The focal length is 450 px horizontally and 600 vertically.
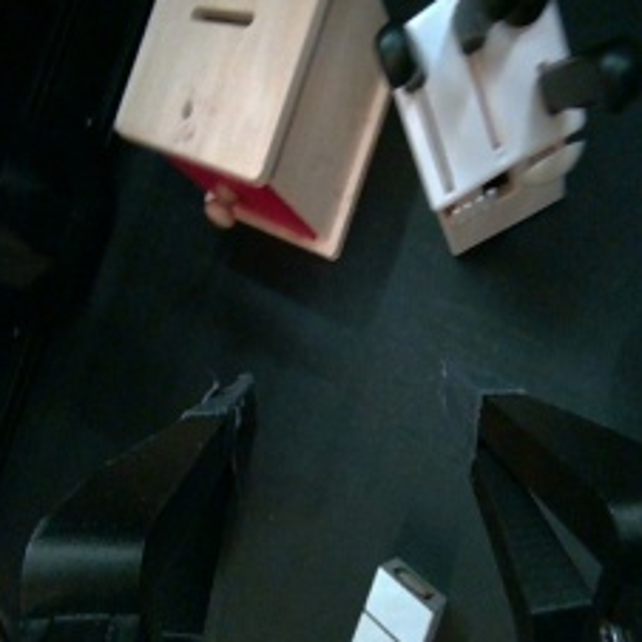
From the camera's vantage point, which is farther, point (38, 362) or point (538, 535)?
point (38, 362)

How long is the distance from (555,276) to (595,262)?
0.02 metres

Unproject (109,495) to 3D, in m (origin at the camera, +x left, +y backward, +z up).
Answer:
(0.038, -0.081, -0.024)

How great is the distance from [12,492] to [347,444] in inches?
16.26

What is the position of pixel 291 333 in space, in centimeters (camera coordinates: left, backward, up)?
(2.4, -36.5, -0.8)

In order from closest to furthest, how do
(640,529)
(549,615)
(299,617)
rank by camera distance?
1. (640,529)
2. (549,615)
3. (299,617)

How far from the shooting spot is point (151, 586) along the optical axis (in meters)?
0.07

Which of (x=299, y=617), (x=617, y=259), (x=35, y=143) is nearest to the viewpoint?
(x=617, y=259)

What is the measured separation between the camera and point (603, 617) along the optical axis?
7.3cm

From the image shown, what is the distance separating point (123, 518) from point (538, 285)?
0.27m

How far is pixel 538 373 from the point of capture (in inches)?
10.67

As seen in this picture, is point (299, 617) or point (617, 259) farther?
point (299, 617)

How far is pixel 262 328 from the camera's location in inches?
14.96

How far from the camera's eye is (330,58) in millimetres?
300

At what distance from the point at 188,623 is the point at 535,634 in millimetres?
78

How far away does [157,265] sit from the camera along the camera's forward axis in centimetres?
46.1

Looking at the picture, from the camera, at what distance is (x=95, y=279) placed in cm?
50.5

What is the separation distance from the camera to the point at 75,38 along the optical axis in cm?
54.2

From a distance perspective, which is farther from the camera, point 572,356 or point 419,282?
point 419,282

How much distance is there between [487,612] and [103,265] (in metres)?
0.46

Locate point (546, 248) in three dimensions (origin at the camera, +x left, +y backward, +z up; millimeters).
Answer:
(-145, -283, 35)

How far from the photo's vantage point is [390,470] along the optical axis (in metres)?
0.30

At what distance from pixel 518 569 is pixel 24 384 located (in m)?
0.56
